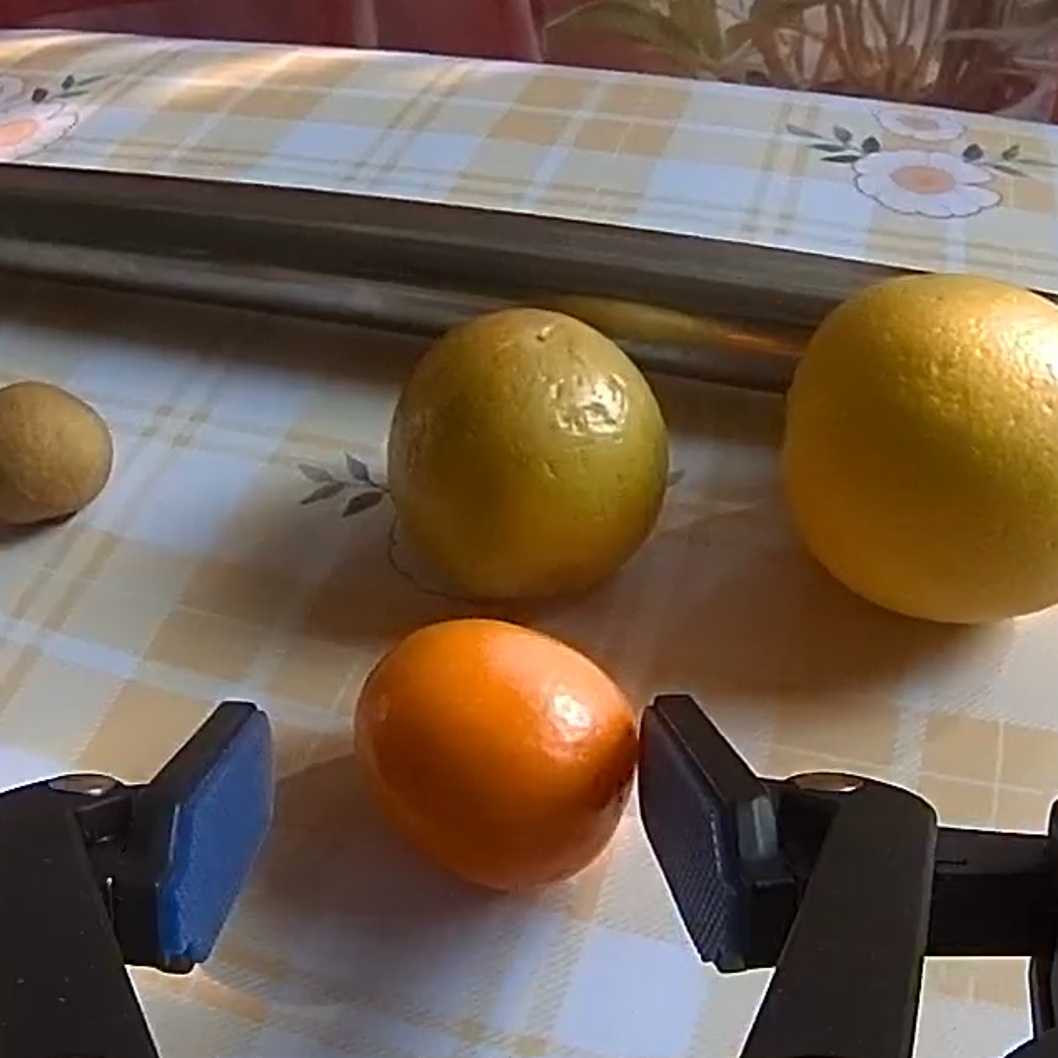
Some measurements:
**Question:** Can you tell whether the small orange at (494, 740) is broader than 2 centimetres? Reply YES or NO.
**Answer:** YES

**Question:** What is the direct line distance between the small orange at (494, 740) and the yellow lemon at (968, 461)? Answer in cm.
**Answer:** 7.9 centimetres

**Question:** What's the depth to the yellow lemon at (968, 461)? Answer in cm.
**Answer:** 17.0 centimetres

